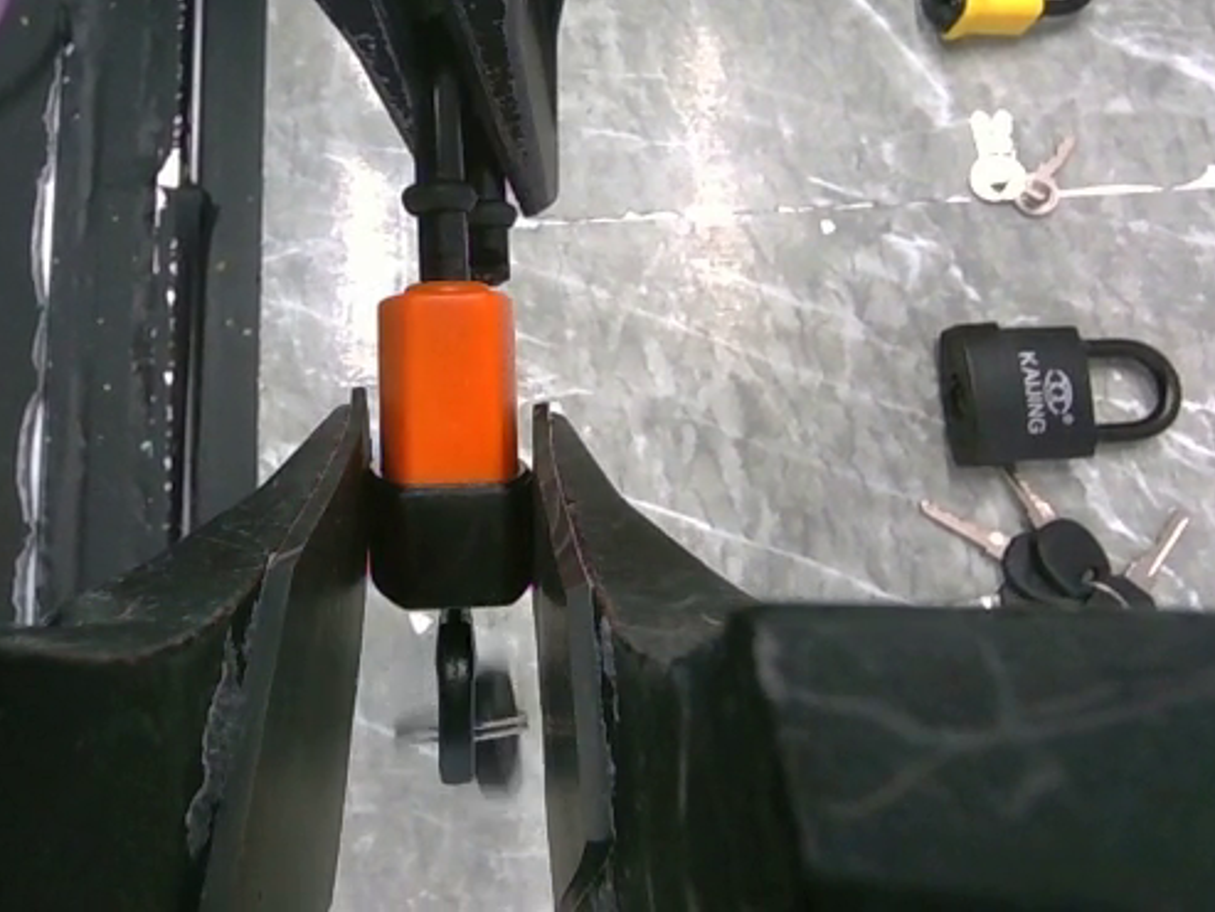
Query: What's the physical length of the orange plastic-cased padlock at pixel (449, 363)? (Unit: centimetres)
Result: 2.6 centimetres.
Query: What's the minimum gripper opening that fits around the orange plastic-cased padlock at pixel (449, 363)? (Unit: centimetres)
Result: 1.7 centimetres.
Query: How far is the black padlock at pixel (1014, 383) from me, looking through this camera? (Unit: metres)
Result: 0.374 metres.
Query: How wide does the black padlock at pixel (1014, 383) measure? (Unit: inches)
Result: 2.0 inches.
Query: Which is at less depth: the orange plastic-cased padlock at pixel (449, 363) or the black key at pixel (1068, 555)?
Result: The orange plastic-cased padlock.
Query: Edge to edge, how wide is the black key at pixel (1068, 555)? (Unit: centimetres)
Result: 2.8 centimetres.
